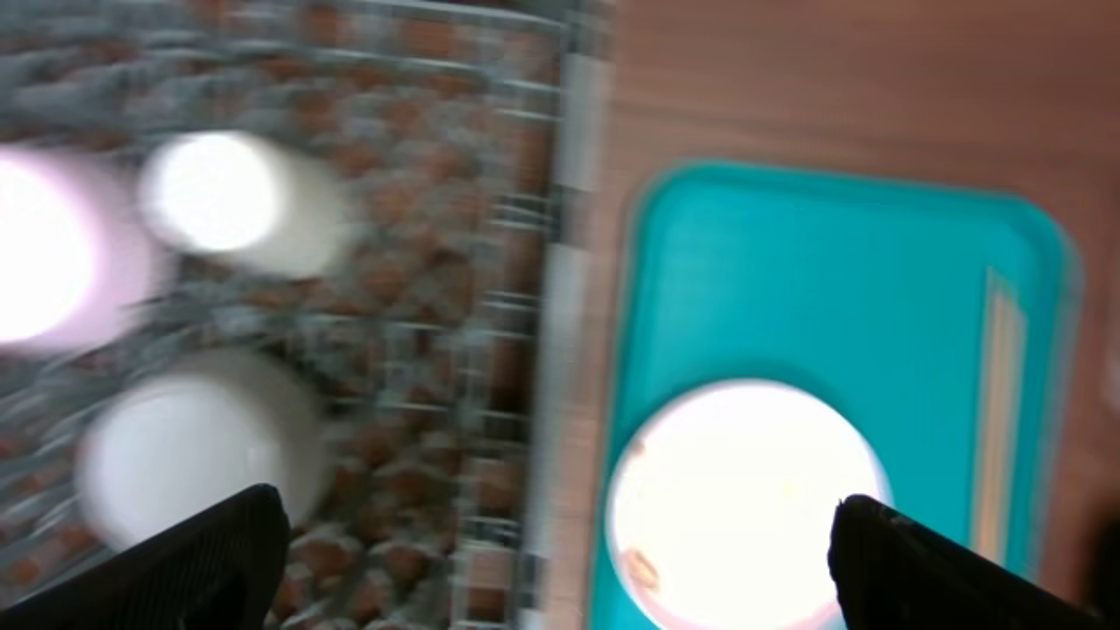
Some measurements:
Should a person facing the camera turn right to look at the white cup?
A: yes
B: no
-> A
Suppose the arm on whichever side of the frame is closer handles the white cup. Is that the right-side arm?
A: yes
B: no
-> B
